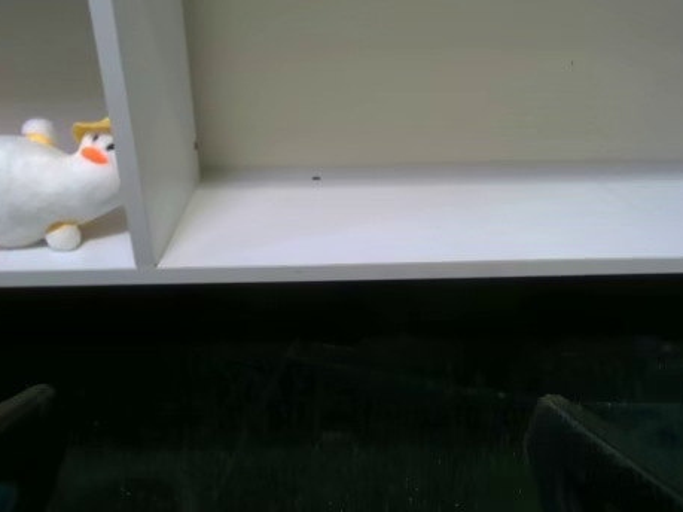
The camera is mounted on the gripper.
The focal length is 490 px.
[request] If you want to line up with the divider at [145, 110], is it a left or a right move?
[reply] Left
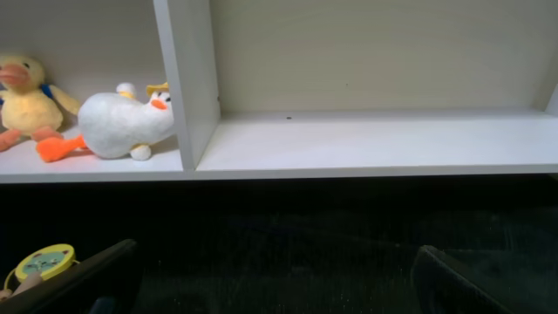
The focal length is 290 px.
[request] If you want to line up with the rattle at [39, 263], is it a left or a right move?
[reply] Left
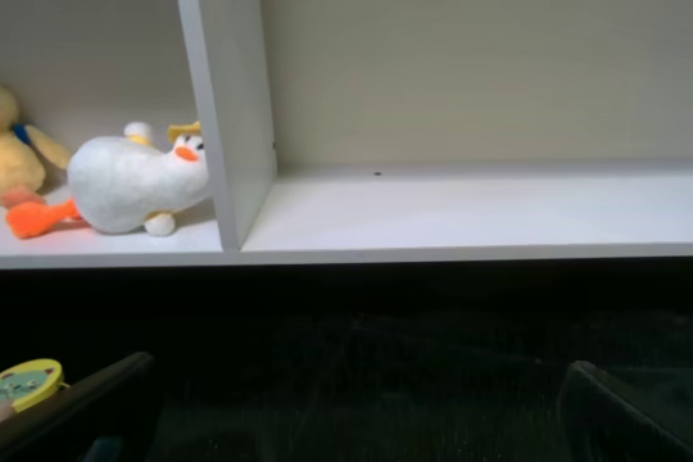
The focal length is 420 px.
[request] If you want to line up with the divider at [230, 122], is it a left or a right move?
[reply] Left
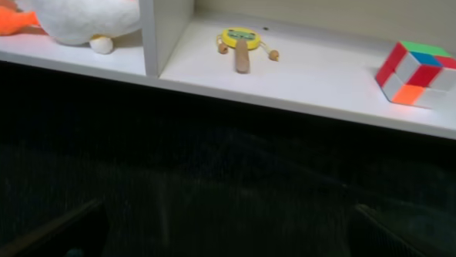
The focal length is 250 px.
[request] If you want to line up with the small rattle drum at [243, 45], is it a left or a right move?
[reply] Right
